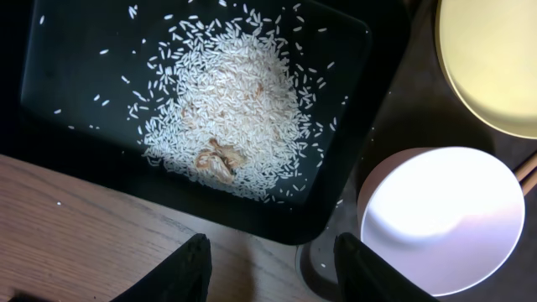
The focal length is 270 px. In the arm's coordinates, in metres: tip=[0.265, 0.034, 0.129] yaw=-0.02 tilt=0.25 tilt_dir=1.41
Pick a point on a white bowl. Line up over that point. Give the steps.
White bowl: pixel (440, 197)
Going straight down, the gripper lands at: (263, 157)
Offset right in the image ≈ 0.158 m
Offset up in the image ≈ -0.037 m
Image right, in the arm's axes = (cos(yaw), sin(yaw)) = (cos(-0.02), sin(-0.02)) = (1.000, -0.020)
Image up, in the arm's axes = (-sin(yaw), cos(yaw)) = (0.020, 1.000)
Move = offset right · image right + offset up · image up = 0.158 · (1.000, -0.020) + (-0.037) · (0.020, 1.000) = (0.157, -0.040) m
Target = tip + move = (0.265, 0.034) + (0.157, -0.040) = (0.422, -0.006) m
Distance to move = √(0.157² + (-0.040)²) = 0.162 m
Already lined up (within 0.02 m)? 0.162 ≥ 0.02, so no
